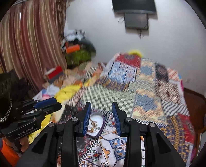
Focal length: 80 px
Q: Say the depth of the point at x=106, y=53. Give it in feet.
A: 5.2 feet
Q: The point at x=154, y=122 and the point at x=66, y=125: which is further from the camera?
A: the point at x=154, y=122
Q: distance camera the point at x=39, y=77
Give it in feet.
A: 4.3 feet
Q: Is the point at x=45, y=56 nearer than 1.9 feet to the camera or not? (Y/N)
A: N
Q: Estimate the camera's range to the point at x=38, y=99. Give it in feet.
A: 2.3 feet
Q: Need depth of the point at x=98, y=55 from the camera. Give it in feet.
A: 5.7 feet
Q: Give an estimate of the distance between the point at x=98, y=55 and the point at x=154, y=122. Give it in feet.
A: 5.7 feet
